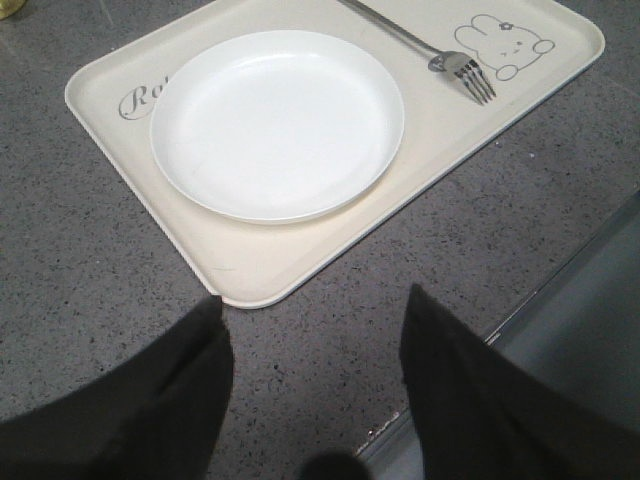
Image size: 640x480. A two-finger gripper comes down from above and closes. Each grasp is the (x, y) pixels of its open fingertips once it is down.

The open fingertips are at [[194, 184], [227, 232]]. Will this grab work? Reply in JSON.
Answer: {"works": false, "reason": "slips"}

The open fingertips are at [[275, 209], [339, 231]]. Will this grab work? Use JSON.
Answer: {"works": false, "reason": "slips"}

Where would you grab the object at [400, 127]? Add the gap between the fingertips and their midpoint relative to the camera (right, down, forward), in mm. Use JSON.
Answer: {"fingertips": [[147, 161], [189, 150]], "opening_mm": 31, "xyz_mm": [-111, -45, 358]}

